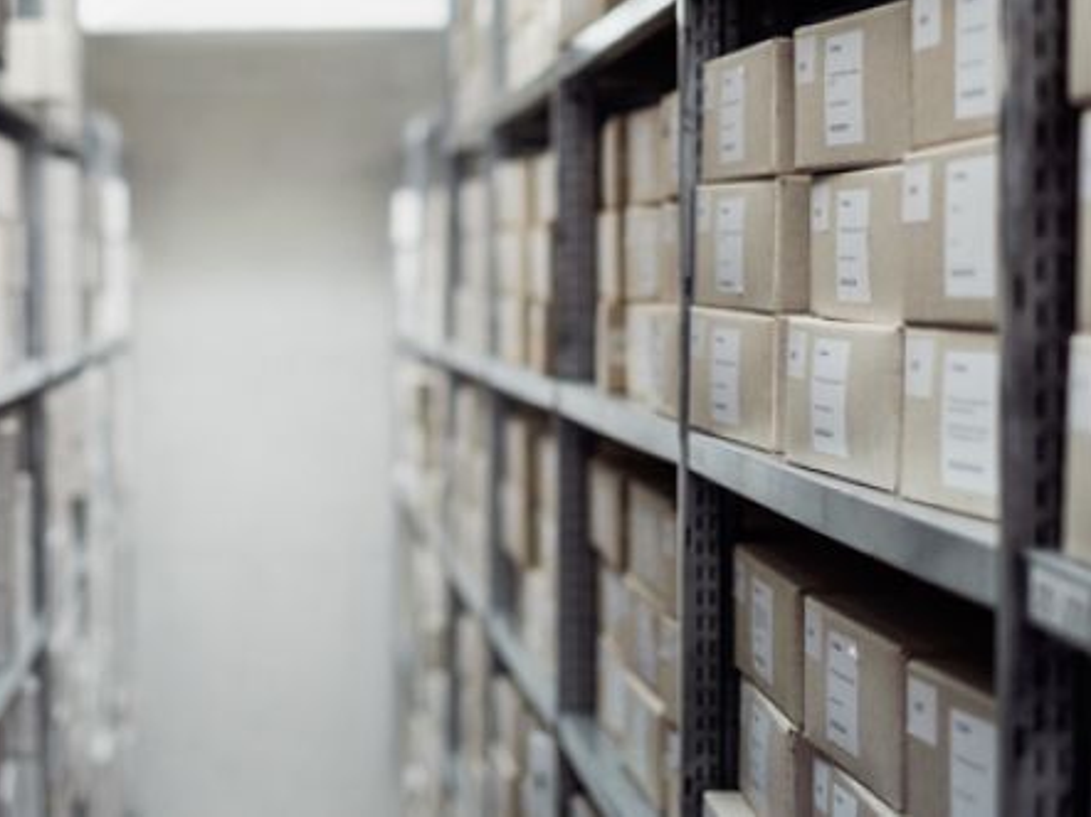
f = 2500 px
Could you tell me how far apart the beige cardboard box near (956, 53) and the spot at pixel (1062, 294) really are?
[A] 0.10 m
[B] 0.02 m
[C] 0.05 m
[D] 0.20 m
D
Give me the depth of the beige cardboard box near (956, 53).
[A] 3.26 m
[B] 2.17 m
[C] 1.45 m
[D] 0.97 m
C
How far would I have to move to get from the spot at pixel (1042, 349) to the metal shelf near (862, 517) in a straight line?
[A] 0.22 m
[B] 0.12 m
A
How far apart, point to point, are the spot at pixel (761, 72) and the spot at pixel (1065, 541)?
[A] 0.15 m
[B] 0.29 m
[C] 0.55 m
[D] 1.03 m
C
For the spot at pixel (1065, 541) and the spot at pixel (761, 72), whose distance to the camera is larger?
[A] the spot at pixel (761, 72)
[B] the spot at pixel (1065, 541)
A
